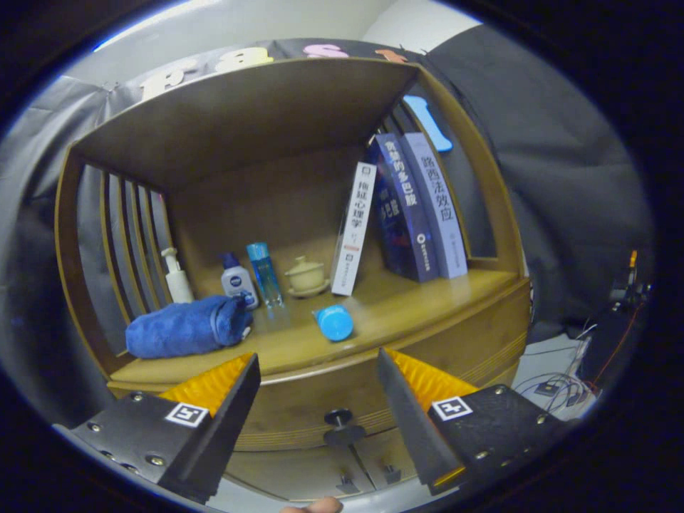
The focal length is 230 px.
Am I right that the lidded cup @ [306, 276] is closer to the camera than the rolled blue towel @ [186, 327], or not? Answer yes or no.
No.
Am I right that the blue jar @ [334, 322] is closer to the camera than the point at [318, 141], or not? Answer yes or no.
Yes.
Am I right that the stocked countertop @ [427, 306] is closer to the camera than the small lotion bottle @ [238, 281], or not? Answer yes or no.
Yes.
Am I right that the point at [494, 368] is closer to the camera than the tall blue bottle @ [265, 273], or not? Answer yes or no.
Yes.
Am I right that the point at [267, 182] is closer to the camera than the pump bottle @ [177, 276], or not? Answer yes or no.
No.
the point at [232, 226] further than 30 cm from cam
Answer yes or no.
Yes.
